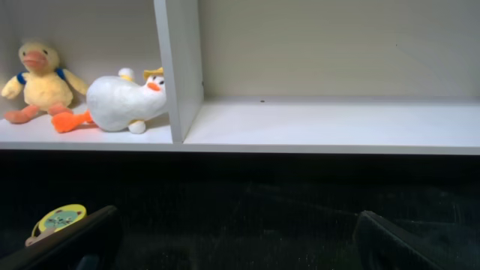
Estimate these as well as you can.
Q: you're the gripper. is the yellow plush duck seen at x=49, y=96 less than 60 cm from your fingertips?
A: Yes.
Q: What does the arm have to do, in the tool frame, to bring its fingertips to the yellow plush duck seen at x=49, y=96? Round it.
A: 31 cm to the left, 5 cm down and 30 cm forward.
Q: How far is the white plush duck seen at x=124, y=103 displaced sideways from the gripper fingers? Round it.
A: 16 cm to the left.
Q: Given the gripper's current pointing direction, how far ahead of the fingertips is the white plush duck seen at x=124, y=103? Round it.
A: Approx. 23 cm.
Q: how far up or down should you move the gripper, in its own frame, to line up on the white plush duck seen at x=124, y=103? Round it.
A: 4 cm down.
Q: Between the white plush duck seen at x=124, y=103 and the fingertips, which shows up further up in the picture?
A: The white plush duck seen at x=124, y=103.
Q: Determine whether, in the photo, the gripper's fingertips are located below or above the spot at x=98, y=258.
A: Above.
